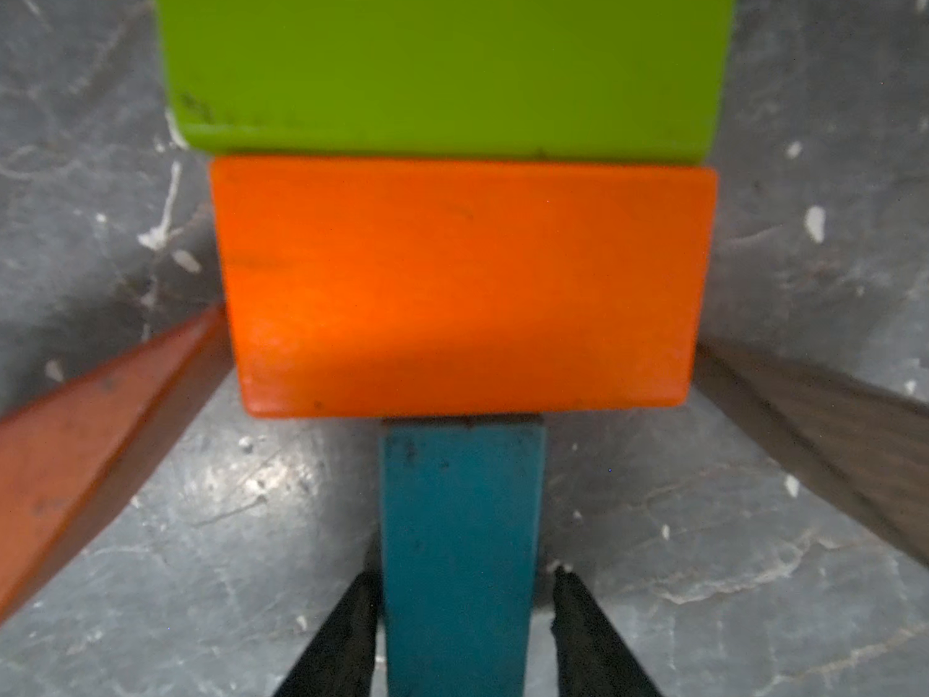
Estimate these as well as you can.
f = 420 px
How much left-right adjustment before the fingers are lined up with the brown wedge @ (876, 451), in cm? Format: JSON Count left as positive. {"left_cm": -6.2}
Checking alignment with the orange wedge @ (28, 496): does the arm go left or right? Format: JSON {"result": "left"}
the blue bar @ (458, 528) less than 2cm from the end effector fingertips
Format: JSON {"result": false}
